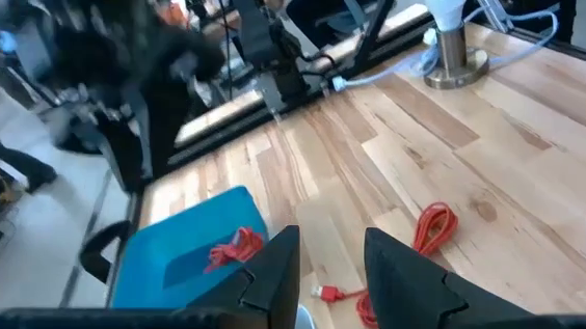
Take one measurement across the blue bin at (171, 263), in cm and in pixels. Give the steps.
Physical size ≈ 19.9 cm
Edge pixels: (114, 290), (263, 222)
Apparent size = √((263 − 114)² + (290 − 222)²) = 164 px
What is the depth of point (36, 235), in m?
2.79
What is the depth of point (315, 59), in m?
0.69
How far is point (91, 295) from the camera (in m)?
1.97
